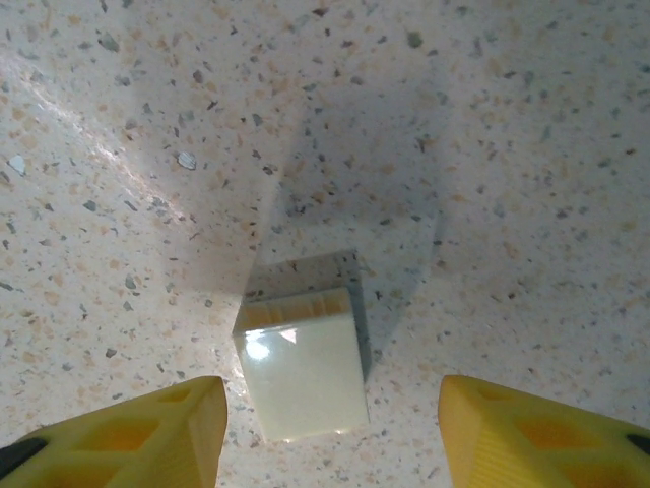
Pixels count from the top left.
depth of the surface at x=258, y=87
9.5 centimetres
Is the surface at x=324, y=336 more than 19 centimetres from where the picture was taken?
No
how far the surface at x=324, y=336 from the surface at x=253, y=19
7.7 centimetres
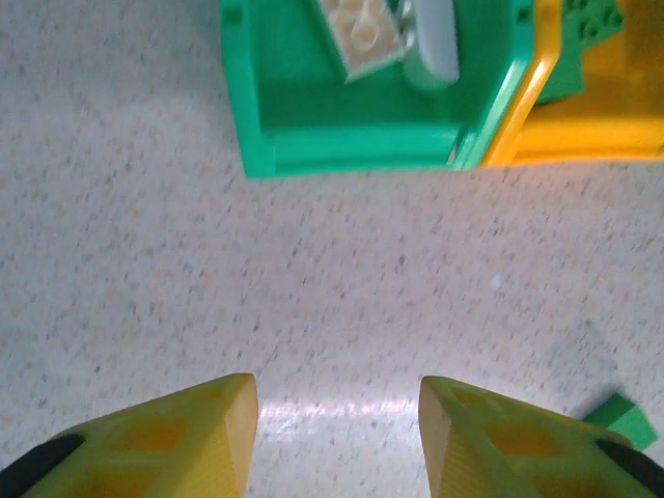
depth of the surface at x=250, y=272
23.2 centimetres
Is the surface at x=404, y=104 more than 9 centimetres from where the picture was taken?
Yes
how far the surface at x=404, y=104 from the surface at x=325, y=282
11.2 centimetres
